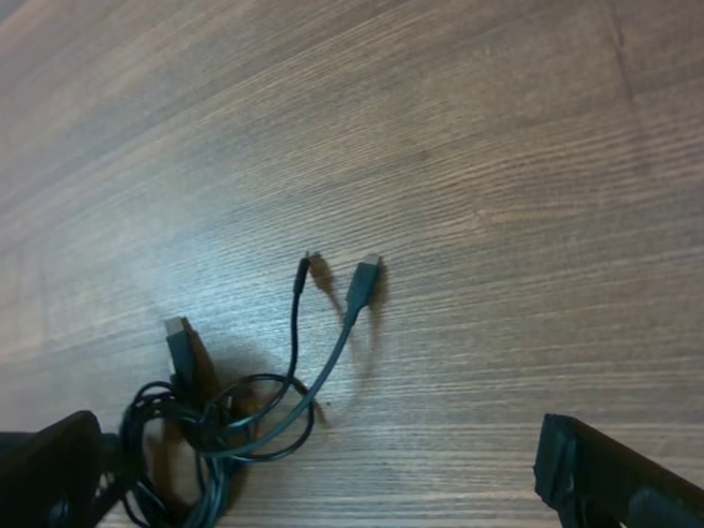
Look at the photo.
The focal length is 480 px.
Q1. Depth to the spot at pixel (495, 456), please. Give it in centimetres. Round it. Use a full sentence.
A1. Measured from the camera, the spot at pixel (495, 456) is 22 cm away.

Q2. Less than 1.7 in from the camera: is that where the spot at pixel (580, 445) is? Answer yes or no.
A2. no

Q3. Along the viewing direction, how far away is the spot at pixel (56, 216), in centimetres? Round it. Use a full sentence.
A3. The z-distance from the camera to the spot at pixel (56, 216) is 40 cm.

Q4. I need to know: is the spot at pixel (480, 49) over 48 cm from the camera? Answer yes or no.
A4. no

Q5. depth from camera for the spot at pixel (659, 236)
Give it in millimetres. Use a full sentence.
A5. In this image, the depth of the spot at pixel (659, 236) is roughly 205 mm.

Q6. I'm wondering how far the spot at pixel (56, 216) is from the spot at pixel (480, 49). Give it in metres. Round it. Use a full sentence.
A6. The vector from the spot at pixel (480, 49) to the spot at pixel (56, 216) has a length of 0.36 m.

